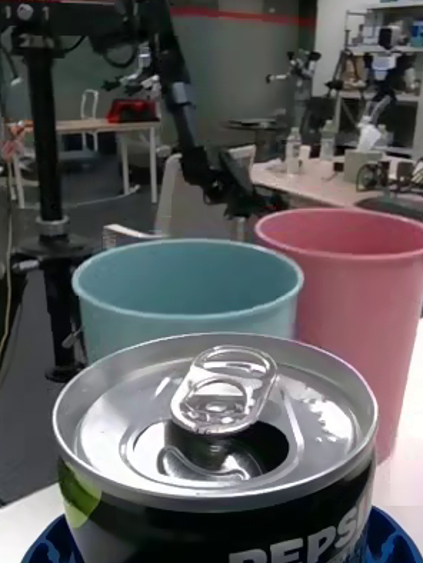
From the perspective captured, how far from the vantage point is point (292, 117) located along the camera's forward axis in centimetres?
798.0

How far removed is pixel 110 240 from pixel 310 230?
63.70 inches

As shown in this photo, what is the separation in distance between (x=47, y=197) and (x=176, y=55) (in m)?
0.261

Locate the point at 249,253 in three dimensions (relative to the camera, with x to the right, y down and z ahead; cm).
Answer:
(3.1, -2.2, 46.7)

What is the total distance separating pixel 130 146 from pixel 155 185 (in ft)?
2.070

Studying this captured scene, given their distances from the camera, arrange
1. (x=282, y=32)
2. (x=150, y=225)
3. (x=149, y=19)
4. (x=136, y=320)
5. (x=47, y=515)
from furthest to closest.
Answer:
(x=282, y=32), (x=150, y=225), (x=149, y=19), (x=47, y=515), (x=136, y=320)

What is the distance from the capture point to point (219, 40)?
7.433 meters

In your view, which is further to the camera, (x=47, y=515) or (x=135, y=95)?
(x=135, y=95)

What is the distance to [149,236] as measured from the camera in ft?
6.622

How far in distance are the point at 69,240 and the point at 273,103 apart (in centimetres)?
760.0

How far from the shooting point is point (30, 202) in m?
5.415

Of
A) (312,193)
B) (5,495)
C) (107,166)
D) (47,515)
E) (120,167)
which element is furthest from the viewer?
(107,166)

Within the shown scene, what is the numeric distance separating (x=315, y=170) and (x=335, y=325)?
7.558 ft

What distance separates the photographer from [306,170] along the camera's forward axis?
2672mm

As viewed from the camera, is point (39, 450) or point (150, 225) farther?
point (150, 225)

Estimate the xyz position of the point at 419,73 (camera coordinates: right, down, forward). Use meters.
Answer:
(2.649, -2.638, 7.250)

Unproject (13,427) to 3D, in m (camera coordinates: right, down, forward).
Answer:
(-0.737, 0.546, 2.068)

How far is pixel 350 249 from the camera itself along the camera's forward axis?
0.593 m

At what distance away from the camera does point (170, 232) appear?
6.515 feet

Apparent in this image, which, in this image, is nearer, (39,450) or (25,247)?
(25,247)

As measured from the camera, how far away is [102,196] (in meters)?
5.559

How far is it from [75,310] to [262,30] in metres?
7.672

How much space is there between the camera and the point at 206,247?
0.483 meters
